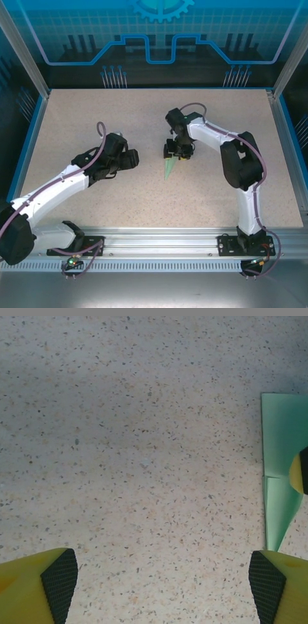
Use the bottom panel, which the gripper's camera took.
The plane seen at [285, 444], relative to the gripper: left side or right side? right
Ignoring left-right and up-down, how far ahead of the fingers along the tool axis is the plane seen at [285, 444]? 20 cm
